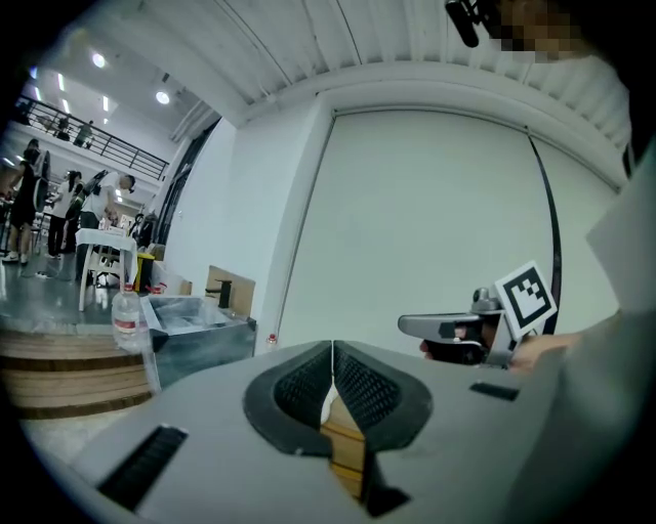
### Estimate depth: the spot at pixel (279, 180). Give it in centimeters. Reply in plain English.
The distance from the camera to the spot at pixel (279, 180) is 93.4cm.

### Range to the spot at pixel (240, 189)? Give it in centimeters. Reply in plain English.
The spot at pixel (240, 189) is at a depth of 110.5cm.

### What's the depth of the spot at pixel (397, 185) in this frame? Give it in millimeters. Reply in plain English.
The camera sees the spot at pixel (397, 185) at a depth of 848mm.

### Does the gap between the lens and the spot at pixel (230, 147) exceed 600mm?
yes

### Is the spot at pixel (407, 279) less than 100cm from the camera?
yes

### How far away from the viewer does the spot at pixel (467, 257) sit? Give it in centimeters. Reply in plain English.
The camera is separated from the spot at pixel (467, 257) by 66.0cm.

